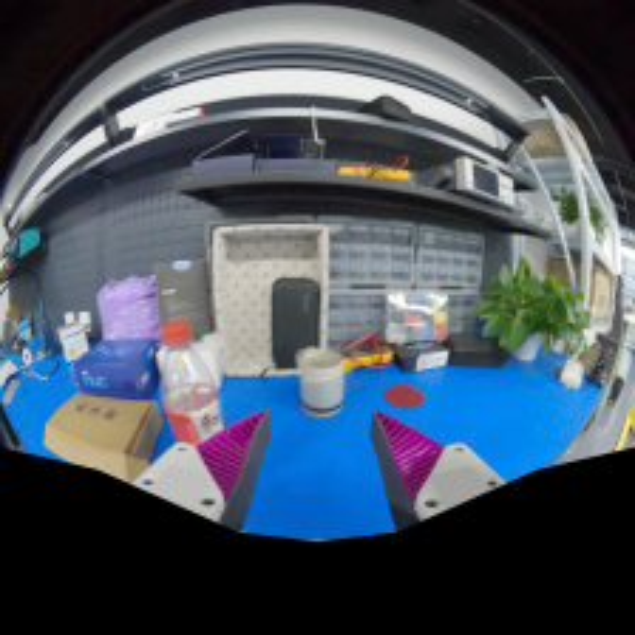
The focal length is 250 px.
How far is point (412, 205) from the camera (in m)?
0.653
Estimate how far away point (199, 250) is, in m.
0.715
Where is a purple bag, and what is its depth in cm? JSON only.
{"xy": [128, 310], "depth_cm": 50.2}
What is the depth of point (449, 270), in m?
0.682
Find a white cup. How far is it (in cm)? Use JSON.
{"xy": [321, 369], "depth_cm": 41.1}
